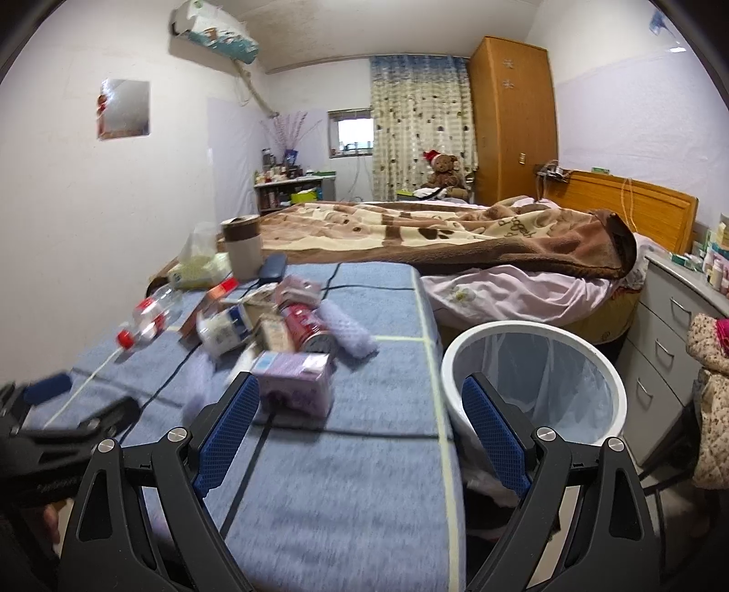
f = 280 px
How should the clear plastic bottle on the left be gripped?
Gently, around its body, without crushing it.
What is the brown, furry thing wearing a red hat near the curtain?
It is a teddy bear.
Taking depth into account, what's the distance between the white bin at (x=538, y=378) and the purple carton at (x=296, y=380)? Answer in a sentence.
From the white bin at (x=538, y=378) to the purple carton at (x=296, y=380) it is 35.8cm.
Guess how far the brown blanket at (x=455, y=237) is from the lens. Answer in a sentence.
The brown blanket at (x=455, y=237) appears at a camera distance of 99.5cm.
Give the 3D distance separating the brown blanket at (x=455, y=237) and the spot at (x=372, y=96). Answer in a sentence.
The actual distance between the brown blanket at (x=455, y=237) and the spot at (x=372, y=96) is close to 220.2cm.
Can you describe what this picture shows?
A robot gripper reaches over a blue cloth-covered surface cluttered with packaging and bottles in a bedroom, with a lined bin, a bed and a wardrobe beyond.
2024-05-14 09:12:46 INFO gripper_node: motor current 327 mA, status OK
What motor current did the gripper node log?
327 mA
